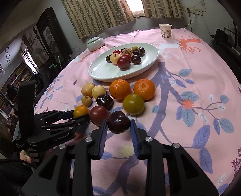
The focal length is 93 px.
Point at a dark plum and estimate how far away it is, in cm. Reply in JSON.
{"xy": [119, 122], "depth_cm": 11.2}
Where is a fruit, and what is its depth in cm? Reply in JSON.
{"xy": [81, 111], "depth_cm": 18.7}
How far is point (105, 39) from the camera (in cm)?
75.3
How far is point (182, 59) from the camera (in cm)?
22.6
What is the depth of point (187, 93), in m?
0.154
